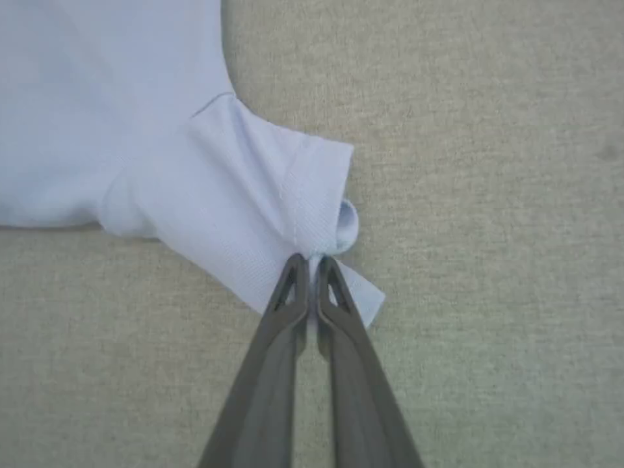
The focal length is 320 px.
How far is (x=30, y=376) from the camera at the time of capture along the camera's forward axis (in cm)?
15.0

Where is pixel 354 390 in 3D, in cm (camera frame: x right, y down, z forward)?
(0.8, 3.0, 6.1)

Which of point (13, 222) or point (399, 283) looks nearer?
point (399, 283)

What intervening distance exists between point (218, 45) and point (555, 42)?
16.5 cm

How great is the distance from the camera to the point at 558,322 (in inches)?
4.82

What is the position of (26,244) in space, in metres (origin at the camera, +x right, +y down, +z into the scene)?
(-0.156, 0.006, 0.166)

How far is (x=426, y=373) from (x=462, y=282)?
0.125 feet

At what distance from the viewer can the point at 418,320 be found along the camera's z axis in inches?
5.07

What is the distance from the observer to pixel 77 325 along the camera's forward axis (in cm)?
15.1

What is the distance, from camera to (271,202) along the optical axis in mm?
111

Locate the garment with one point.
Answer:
(78,110)

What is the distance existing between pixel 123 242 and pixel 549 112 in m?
0.207

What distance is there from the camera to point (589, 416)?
0.378ft

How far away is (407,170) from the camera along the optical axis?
143 mm

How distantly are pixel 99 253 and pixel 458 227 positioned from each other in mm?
169

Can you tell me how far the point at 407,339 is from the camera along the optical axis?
0.128 m
